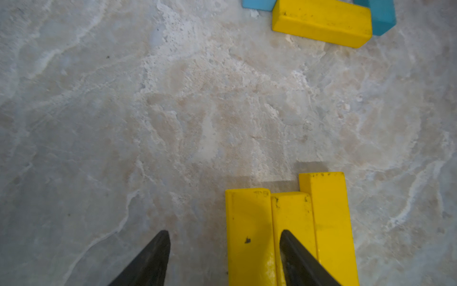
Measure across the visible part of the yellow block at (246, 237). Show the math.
True size ≈ 3.1 cm
Edge pixels: (227, 238), (273, 236)
Size in the image = √((273 − 227)² + (238 − 236)²) = 46 px
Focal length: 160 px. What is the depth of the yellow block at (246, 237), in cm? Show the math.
Distance = focal length × true size ÷ size in the image = 160 × 3.1 ÷ 46 = 10.8 cm
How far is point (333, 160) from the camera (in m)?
0.14
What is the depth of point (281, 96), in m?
0.14
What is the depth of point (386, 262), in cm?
13.3
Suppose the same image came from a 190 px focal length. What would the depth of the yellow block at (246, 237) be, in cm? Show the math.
Distance = focal length × true size ÷ size in the image = 190 × 3.1 ÷ 46 = 12.8 cm
